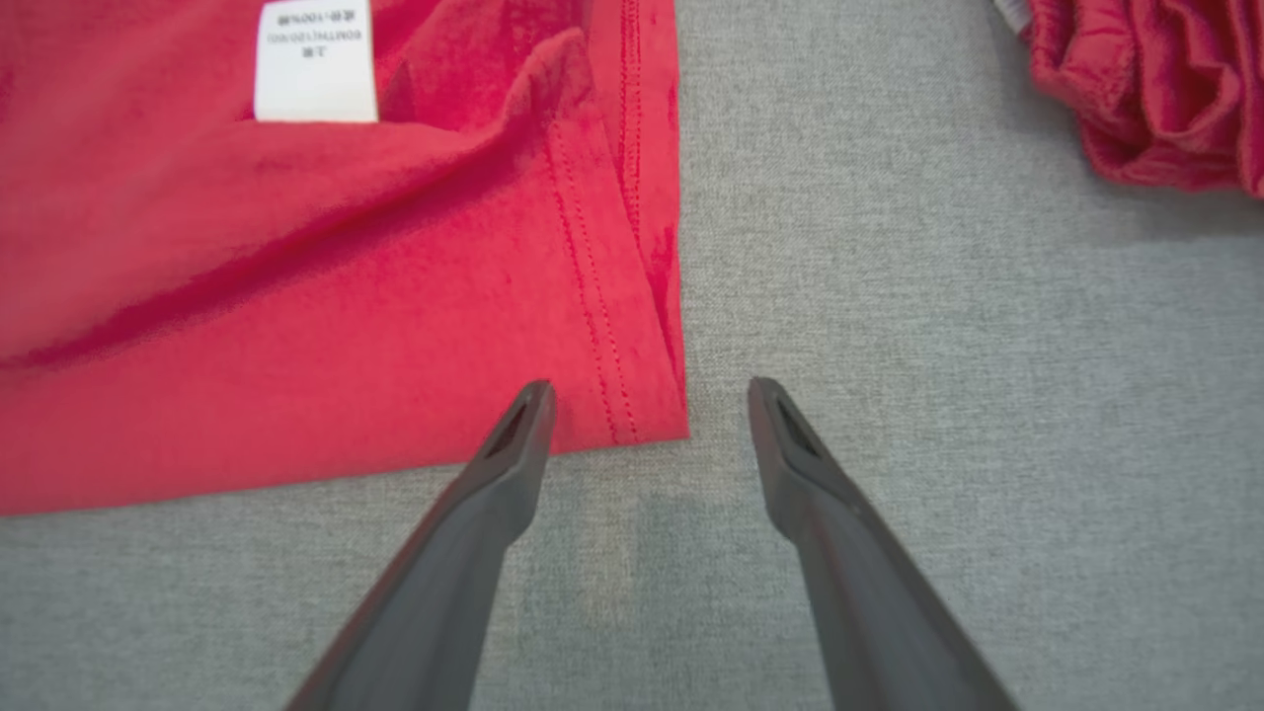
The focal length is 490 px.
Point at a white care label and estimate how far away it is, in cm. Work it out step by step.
Position in the image: (313, 57)
Endpoints: (257, 61), (372, 61)
Apparent span = 372 - 257 = 115 px
Physical span: about 2.7 cm
Depth = focal length * physical span / apparent span = 490 * 2.7 / 115 = 11.5 cm
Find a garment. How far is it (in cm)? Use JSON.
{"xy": [296, 289], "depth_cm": 13.1}
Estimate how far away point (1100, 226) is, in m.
0.141
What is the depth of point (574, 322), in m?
0.129
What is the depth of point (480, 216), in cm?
13.3
